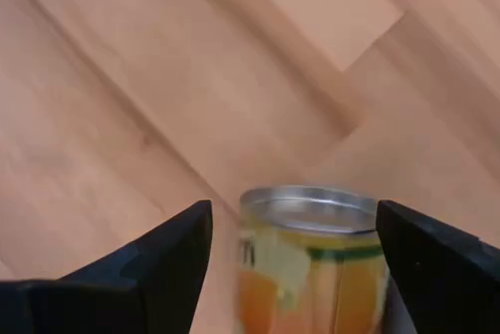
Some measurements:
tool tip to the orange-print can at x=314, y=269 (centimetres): 2
